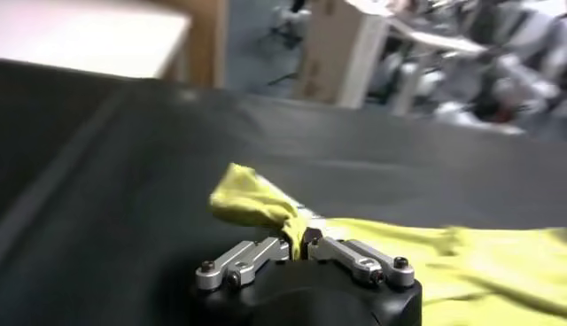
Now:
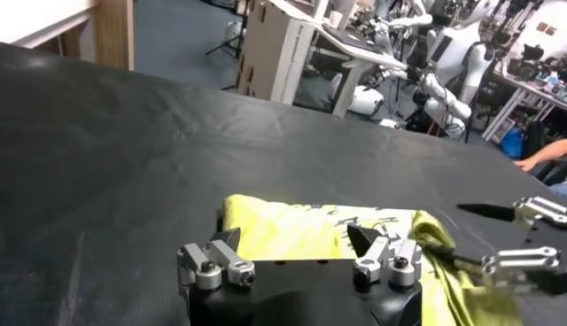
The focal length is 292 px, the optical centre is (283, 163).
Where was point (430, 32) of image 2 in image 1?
[504, 5]
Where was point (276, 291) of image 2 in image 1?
on the gripper
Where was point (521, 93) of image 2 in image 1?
out of view
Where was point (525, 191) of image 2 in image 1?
out of view
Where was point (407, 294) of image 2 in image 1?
on the gripper
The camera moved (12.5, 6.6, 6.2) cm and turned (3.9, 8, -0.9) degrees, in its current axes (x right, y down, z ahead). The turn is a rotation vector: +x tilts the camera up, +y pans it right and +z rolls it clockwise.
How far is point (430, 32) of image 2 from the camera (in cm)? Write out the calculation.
In image 1: (504, 5)
Lens distortion: small
With the camera's turn undone = (504, 5) rotated by (-3.9, -8, 0.9) degrees = (442, 45)
Parallax in y = 45 − 32 = 13 px
Pixels from centre = 45 − 163 = -118 px
Depth = (focal length × move down − pixels from centre × move ahead) / parallax = (292 × 6.6 − (-118) × 6.2) / 13 = (1927.2 − (-731.6)) / 13 = 2658.8 / 13 = 204.5 cm
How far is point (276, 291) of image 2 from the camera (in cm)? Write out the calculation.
In image 1: it moves with the camera, so can't triangulate
Depth ≈ 15.1 cm
